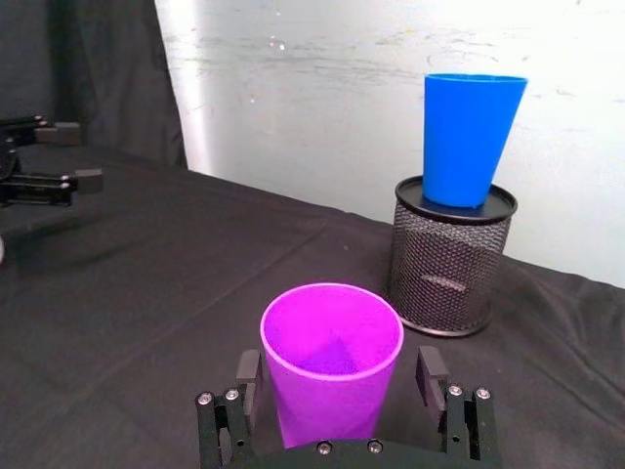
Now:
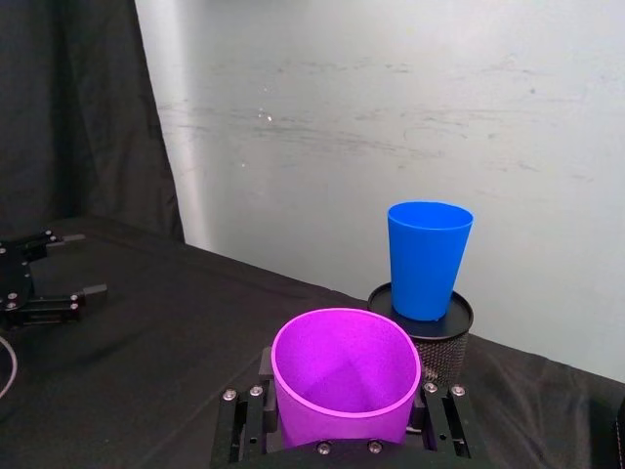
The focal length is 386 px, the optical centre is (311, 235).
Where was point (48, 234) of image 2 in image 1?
[37, 118]
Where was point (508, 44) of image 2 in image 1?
out of view
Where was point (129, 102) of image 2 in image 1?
[132, 25]
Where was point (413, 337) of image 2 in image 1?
[447, 220]
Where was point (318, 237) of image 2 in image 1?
[330, 178]
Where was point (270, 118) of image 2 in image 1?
[282, 47]
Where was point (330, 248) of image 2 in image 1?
[342, 190]
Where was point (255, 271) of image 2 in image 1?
[264, 193]
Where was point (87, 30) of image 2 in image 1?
out of view
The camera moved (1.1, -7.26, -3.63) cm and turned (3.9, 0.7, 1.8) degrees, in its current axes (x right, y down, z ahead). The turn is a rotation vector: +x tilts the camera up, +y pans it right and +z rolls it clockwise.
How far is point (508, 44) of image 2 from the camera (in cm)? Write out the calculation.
In image 1: out of view, so can't triangulate
Depth ~ 57.1 cm
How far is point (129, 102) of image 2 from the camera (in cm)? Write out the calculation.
In image 1: (132, 25)
Lens distortion: small
Corrected for the turn = (132, 25) rotated by (-3.9, -0.7, -1.8) degrees = (126, 62)
Disparity in y = 62 - 102 = -40 px
Pixels from centre = 62 - 235 = -173 px
Depth = (focal length * move down - pixels from centre * move ahead) / disparity = (386 * (-7.26) - (-173) * (-3.63)) / (-40) = (-2802.36 - 627.99) / (-40) = -3430.35 / (-40) = 85.8 cm
